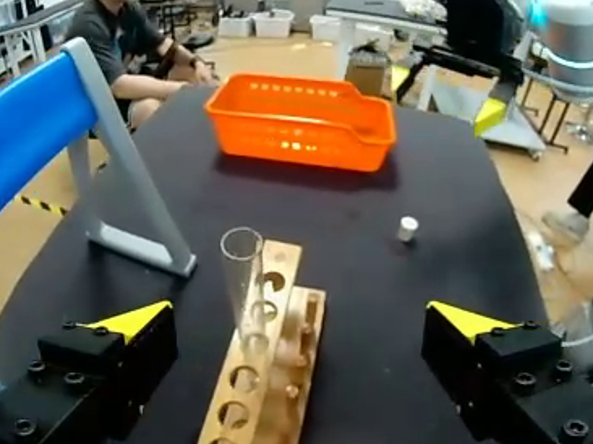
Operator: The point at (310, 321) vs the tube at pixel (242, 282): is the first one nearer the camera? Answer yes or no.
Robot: no
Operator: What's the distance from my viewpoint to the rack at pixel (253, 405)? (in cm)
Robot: 22.0
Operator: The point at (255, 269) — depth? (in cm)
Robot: 17.9
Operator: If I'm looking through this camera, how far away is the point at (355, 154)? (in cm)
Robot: 51.3
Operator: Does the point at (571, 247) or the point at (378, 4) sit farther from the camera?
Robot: point at (378, 4)
